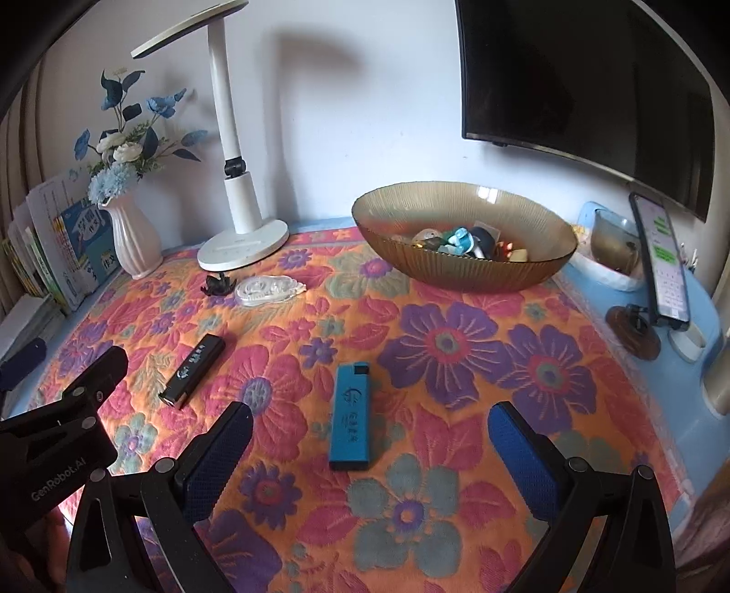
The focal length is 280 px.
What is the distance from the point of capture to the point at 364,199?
33.8 centimetres

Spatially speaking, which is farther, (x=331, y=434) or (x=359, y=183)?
(x=359, y=183)

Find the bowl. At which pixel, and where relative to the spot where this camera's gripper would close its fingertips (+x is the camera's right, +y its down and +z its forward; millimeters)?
(461, 269), offset (76, -80, 92)

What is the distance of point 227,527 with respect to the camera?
121 millimetres

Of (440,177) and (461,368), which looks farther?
(440,177)

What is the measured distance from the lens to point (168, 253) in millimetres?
448

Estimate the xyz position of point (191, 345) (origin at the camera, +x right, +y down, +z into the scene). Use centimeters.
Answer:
(-18.3, 2.3, 25.0)

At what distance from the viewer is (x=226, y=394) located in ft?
0.67

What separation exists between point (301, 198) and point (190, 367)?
0.39m

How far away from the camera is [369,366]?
0.723 ft

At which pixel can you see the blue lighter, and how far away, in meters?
(351, 416), 0.173 meters

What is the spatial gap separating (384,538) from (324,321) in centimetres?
19.5

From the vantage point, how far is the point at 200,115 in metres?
0.34

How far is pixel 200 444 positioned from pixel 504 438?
0.11 m

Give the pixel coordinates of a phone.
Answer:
[662, 260]

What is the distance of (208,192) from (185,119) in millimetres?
169

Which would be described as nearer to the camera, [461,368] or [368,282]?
[461,368]

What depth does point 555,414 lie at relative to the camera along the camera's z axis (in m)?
0.17

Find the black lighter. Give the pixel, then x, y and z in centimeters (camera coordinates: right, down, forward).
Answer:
[194,364], at (-15.3, 3.6, 21.3)

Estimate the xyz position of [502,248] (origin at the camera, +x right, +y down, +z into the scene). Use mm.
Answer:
(161, -89, 302)

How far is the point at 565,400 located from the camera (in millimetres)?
174
